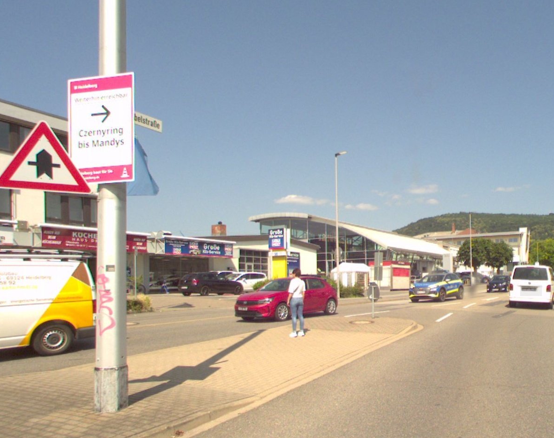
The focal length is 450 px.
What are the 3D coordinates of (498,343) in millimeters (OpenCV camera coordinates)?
(4865, 2670, 8914)

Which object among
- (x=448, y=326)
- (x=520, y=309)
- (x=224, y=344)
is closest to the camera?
(x=224, y=344)

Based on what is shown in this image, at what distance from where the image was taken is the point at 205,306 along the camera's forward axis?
2181 cm

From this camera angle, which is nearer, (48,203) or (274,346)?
(274,346)

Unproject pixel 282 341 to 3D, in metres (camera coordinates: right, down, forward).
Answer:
(0.19, 2.74, 10.27)

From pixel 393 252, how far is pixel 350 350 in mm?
46125

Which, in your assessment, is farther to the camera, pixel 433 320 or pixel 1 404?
pixel 433 320

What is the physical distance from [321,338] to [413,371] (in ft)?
12.4

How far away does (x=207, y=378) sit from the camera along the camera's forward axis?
7121mm

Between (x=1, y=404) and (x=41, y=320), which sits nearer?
(x=1, y=404)

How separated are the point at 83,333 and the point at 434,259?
58129 millimetres

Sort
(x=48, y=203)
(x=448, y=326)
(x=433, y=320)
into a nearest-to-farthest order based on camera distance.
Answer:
(x=448, y=326) → (x=433, y=320) → (x=48, y=203)

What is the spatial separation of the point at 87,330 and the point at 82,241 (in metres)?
19.9

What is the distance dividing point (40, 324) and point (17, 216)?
21.8 metres

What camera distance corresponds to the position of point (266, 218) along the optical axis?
66402 millimetres

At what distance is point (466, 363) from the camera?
7.14 m

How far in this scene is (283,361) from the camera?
8.01 m

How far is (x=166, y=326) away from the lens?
13.9m

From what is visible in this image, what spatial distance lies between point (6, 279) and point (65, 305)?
1.06 m

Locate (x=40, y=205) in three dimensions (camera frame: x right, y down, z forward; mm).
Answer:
(-13050, -499, 30385)

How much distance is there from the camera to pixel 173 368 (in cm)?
799

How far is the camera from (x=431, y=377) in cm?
624

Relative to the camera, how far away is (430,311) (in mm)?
16748
